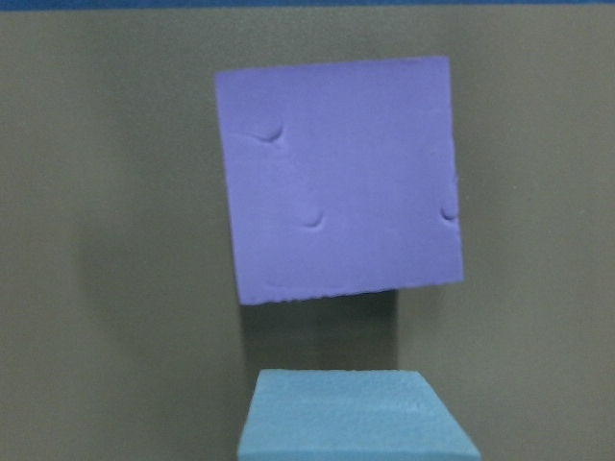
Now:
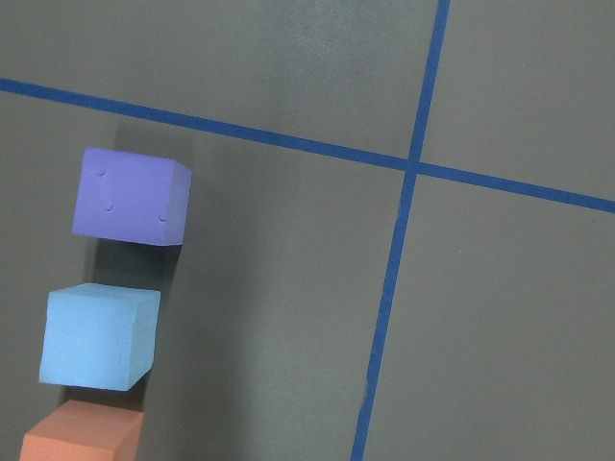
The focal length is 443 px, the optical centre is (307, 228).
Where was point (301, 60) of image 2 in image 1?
out of view
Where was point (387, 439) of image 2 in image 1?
out of view
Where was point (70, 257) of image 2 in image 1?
[193, 327]
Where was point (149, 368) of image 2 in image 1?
out of view
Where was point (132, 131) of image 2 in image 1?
[248, 39]
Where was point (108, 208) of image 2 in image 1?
[312, 221]
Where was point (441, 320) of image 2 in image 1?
out of view
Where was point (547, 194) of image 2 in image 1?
out of view
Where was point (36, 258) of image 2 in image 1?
[126, 345]
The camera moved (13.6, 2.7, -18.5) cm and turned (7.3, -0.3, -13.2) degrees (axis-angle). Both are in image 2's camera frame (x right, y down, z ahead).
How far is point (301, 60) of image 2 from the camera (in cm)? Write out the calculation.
Match in image 1: out of view, so can't triangulate
Depth ≈ 36.9 cm
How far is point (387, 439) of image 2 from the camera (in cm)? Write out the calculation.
Match in image 1: out of view, so can't triangulate
Depth ≈ 37.0 cm
